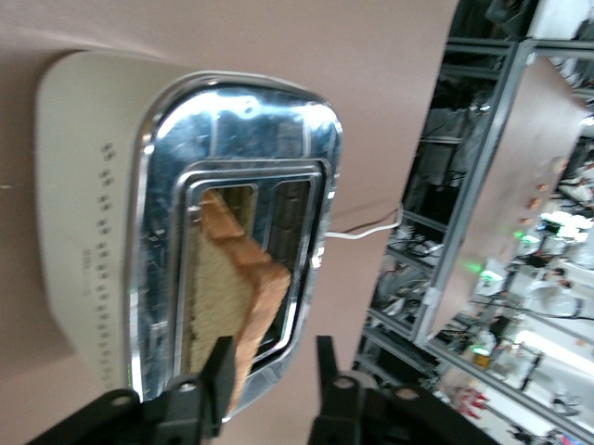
(1) How far is the toaster at (84, 232) from me, looking through this camera in centimetres? Just the number. If something is missing from the image, reply NOT_FOUND.
Solution: 20.7
(2) If you measured from the camera, would the point at (208, 166) or the point at (291, 275) be closer?
Solution: point at (208, 166)
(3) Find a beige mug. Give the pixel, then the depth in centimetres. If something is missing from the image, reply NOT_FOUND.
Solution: NOT_FOUND
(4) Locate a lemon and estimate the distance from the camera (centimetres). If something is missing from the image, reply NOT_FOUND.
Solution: NOT_FOUND
(5) Locate the bread and estimate the distance from the camera (centimetres). If something is missing from the image, reply NOT_FOUND.
Solution: (231, 297), 17.1 centimetres
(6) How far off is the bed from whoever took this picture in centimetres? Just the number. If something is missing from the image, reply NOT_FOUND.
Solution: NOT_FOUND
